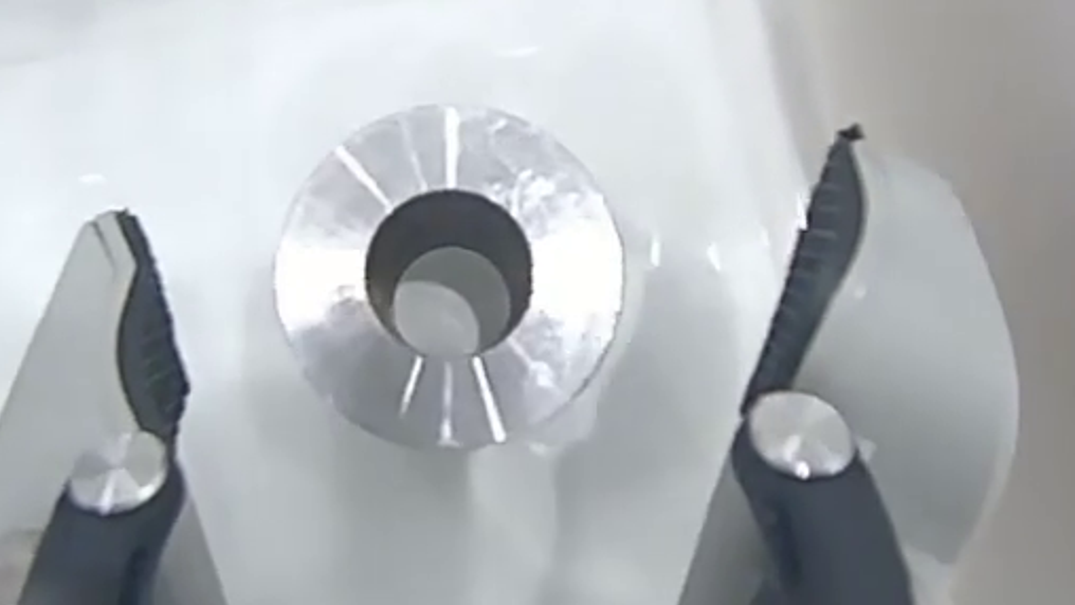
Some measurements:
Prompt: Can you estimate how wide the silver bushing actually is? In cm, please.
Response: 3.8 cm.

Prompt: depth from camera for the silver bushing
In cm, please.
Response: 11.6 cm.

